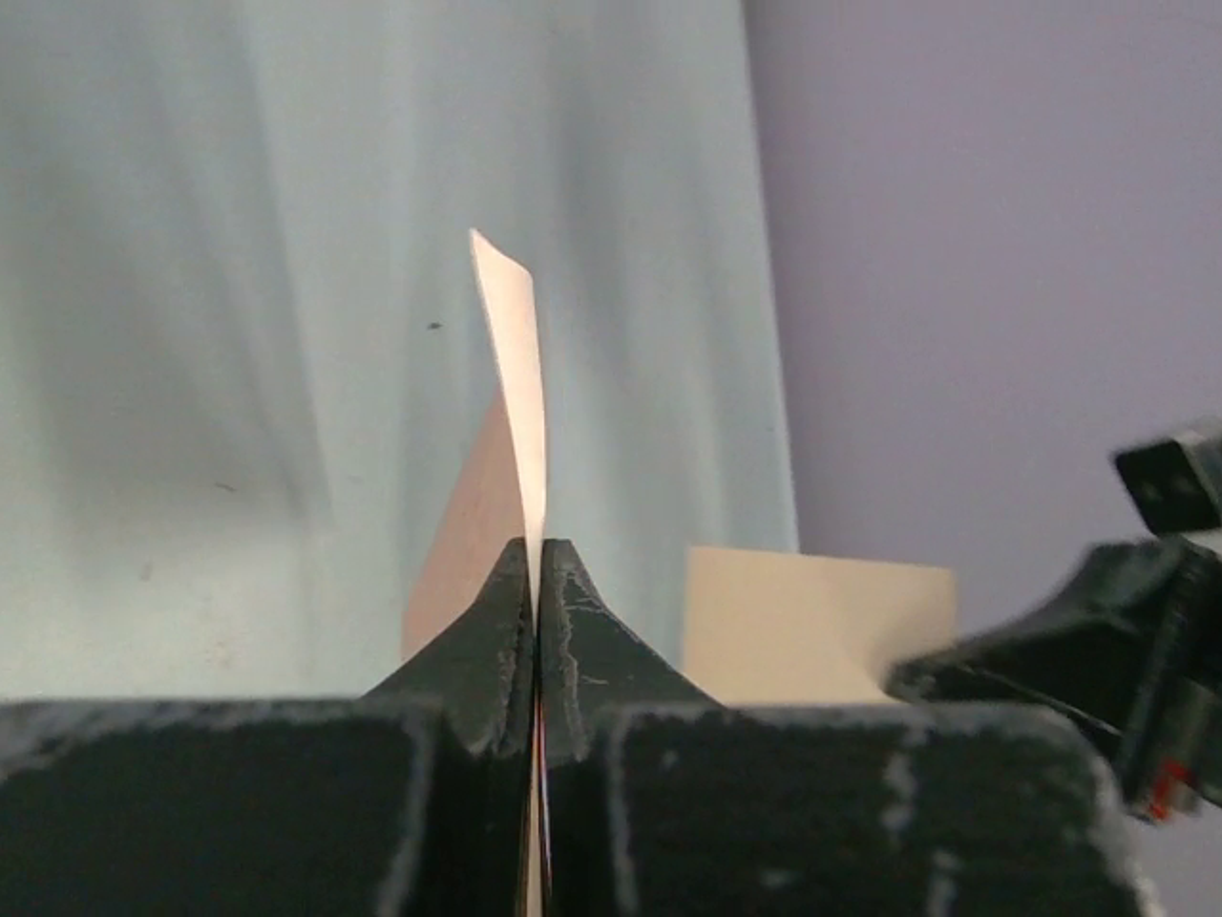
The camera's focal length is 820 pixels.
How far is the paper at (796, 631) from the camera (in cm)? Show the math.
Physical size ≈ 10.4 cm
Edges: (685, 623), (950, 643)
Size in pixels = sqrt((950 - 685)^2 + (643 - 623)^2) = 266 px
Depth = focal length * physical size / size in pixels = 820 * 10.4 / 266 = 32.1 cm
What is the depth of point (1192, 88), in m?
0.62
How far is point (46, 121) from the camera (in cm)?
23.3
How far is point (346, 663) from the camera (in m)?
0.30
